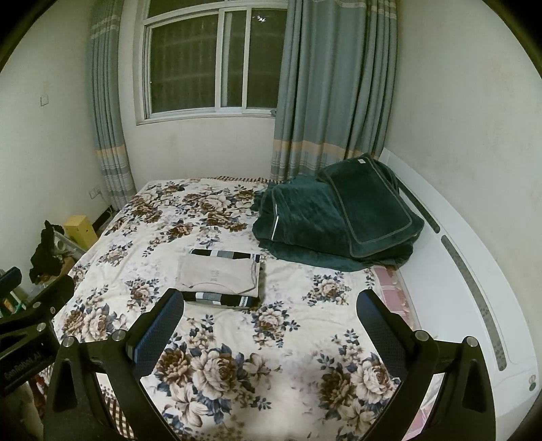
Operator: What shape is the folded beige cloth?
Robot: It is roughly rectangular.
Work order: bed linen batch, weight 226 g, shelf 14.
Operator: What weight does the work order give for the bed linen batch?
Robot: 226 g
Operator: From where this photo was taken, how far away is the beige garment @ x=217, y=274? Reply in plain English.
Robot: Looks like 72.9 cm.
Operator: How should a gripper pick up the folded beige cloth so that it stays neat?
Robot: Grip all the layers gently and lift slowly.
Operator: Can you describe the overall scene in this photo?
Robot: A bed with a floral-patterned cover stands below a window with blue-grey curtains on either side. Folded fabric items lie on the bed, including a dark green pile and a beige piece over a striped one. Black gripper fingers reach in from the lower edge of the view.
